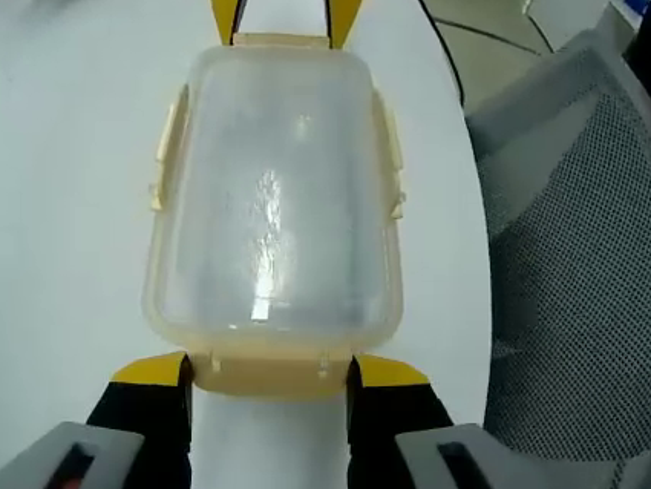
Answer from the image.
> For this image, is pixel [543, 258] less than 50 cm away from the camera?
yes
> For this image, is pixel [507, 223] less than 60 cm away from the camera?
yes
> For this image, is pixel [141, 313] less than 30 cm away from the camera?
yes
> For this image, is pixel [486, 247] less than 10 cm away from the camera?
no
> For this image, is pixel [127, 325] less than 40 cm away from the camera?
yes
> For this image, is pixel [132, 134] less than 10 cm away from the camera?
no
